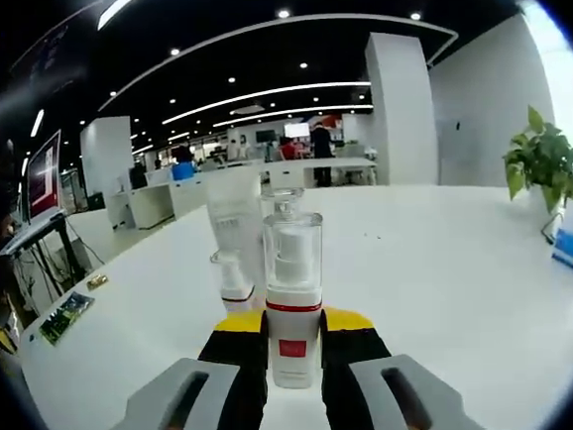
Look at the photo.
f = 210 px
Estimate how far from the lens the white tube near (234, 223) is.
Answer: Approx. 7.2 in
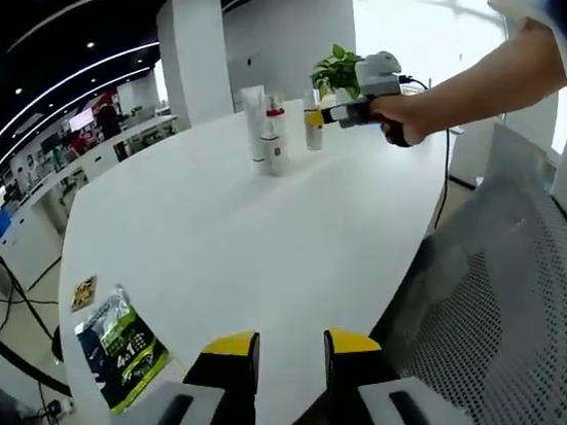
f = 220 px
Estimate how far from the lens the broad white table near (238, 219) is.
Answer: Approx. 13.2 in
